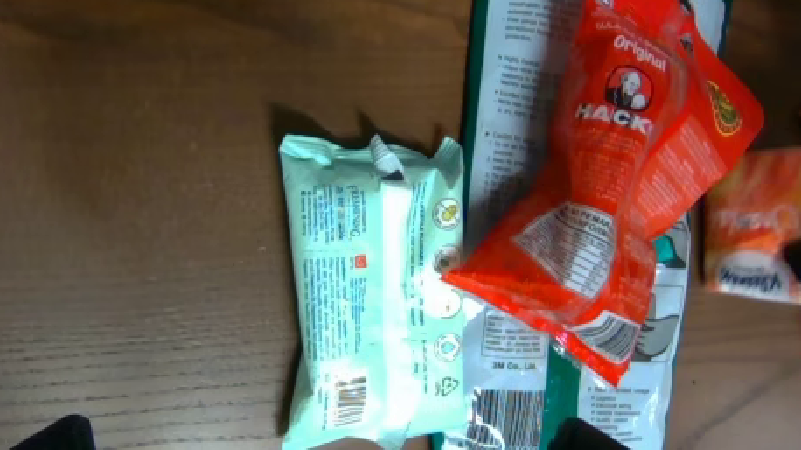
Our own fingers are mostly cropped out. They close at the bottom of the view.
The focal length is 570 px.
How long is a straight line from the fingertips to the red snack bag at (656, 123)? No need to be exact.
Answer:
Approximately 19 centimeters.
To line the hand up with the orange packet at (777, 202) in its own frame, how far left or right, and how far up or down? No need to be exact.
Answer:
22 centimeters right; 3 centimeters down.
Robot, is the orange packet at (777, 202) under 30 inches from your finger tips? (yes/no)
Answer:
Yes.
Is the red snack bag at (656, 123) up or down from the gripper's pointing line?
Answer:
Up.
